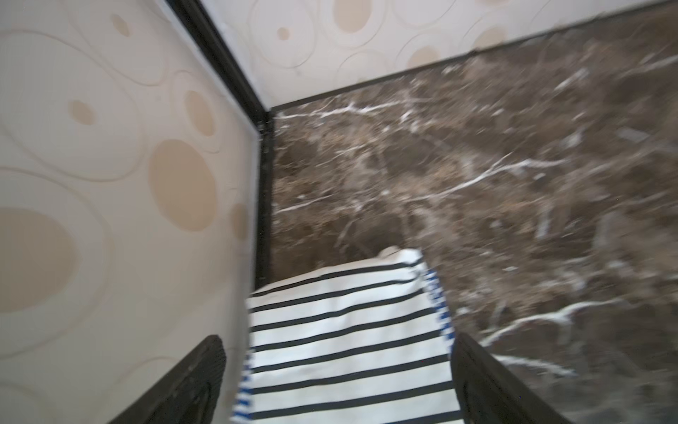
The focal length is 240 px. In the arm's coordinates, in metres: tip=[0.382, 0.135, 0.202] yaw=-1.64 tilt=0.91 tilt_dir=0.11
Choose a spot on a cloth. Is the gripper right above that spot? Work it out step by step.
Cloth: pixel (351, 331)
Where the gripper would land: (372, 333)
Offset right in the image ≈ -0.020 m
Offset up in the image ≈ 0.002 m
Image right, in the arm's axes = (cos(yaw), sin(yaw)) = (cos(-1.64), sin(-1.64)) = (-0.069, -0.998)
Image up, in the arm's axes = (-sin(yaw), cos(yaw)) = (0.998, -0.069)
Move = offset right × image right + offset up × image up = -0.020 × (-0.069, -0.998) + 0.002 × (0.998, -0.069) = (0.003, 0.020) m
New position = tip + move = (0.382, 0.135) + (0.003, 0.020) = (0.385, 0.155) m
Distance to move = √(0.003² + 0.020²) = 0.02022 m
Lined up (within 0.02 m)? 0.02022 ≥ 0.02, so no
